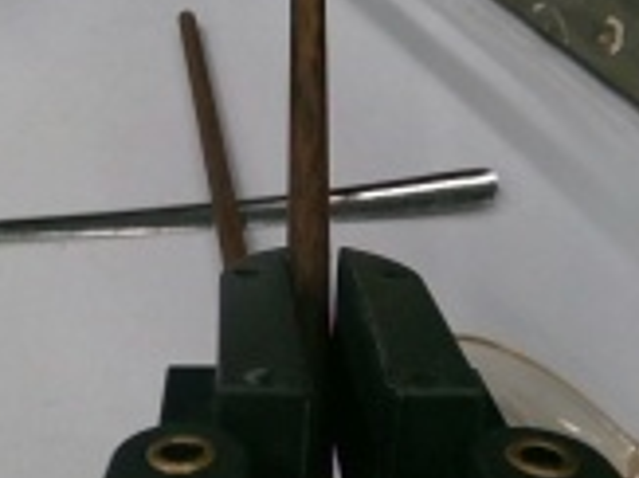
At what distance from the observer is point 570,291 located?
0.609 feet

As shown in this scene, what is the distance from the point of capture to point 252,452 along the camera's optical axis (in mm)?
72

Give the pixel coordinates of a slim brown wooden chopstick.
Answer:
(307,21)

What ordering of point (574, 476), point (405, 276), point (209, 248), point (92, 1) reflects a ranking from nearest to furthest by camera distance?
1. point (574, 476)
2. point (405, 276)
3. point (209, 248)
4. point (92, 1)

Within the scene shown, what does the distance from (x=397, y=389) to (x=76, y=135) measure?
0.537ft

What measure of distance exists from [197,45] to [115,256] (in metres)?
0.067

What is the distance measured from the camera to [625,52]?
0.674 ft

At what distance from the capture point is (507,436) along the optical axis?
2.83 inches

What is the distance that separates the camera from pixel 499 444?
71mm

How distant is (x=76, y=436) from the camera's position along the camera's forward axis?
0.555 feet

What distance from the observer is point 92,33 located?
23.7cm

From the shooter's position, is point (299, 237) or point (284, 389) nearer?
point (284, 389)

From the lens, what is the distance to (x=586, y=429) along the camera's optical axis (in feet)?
0.548

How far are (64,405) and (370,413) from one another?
11.4cm

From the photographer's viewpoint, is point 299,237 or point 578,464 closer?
point 578,464

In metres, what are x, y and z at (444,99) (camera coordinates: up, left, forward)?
(0.035, -0.030, 0.217)

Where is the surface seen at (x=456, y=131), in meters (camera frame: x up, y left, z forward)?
(0.026, -0.032, 0.211)

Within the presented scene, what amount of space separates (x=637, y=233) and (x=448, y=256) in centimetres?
4.1
